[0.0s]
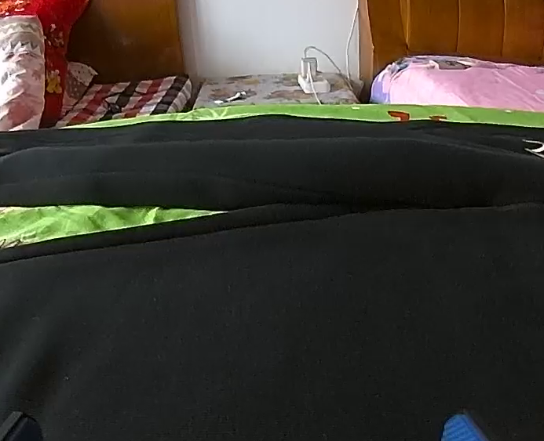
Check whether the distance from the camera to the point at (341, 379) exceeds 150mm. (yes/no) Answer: Yes
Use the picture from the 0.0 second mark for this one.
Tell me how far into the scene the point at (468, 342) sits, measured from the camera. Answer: 208mm
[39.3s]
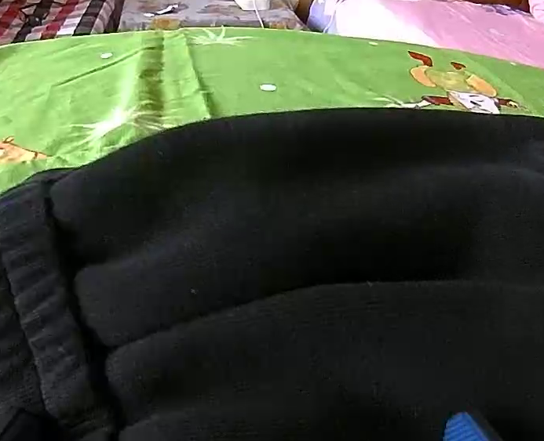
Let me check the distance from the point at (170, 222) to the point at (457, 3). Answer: 1537mm
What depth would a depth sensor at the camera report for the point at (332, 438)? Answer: 103mm
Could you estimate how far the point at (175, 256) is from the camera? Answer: 122mm
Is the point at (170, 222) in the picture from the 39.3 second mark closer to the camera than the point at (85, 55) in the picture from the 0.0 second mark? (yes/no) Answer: Yes
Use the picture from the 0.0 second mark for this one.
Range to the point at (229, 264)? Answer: 267mm
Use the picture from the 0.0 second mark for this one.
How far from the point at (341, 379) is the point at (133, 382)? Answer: 88mm
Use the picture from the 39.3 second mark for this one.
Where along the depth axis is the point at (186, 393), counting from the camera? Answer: 105mm
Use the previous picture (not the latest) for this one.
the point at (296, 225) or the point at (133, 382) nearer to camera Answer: The point at (133, 382)
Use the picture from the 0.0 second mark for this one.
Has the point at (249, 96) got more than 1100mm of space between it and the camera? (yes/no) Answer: Yes
